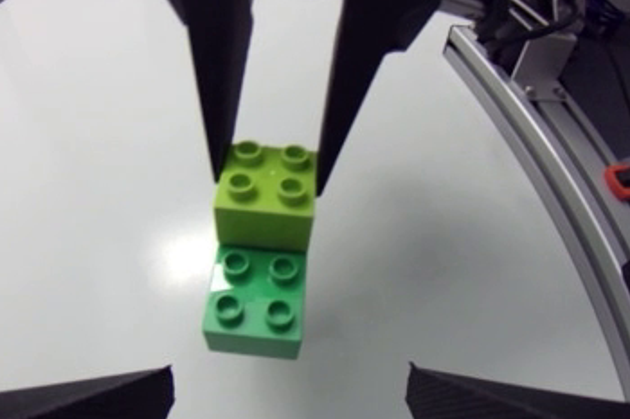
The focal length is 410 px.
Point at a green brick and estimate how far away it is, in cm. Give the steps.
Pixel: (263, 200)
Edges: (217, 192), (314, 200)
Span in the image = √((314 - 217)² + (200 - 192)²) = 97 px
True span ≈ 3.1 cm
Depth = focal length × true span / span in the image = 410 × 3.1 / 97 = 13.1 cm
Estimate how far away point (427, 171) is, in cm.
28.6
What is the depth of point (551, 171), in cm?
25.5
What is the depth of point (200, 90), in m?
0.12
